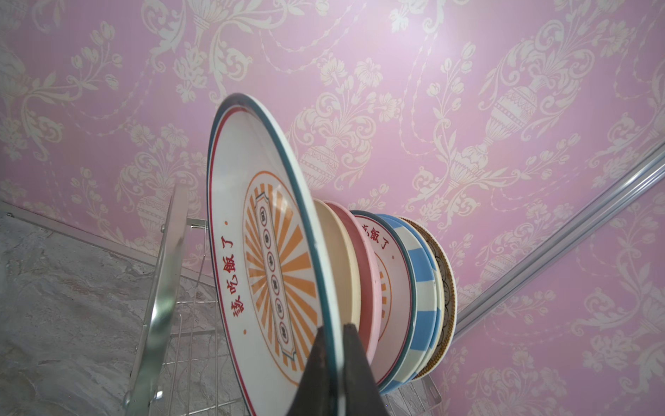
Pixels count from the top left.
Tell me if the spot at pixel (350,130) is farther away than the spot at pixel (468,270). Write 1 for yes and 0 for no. 0
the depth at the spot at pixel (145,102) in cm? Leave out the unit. 44
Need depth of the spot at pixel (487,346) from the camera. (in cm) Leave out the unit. 67
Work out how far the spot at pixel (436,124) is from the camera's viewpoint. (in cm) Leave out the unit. 47
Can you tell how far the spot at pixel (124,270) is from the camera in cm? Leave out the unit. 53
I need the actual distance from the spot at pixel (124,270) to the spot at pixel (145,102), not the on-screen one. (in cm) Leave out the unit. 35
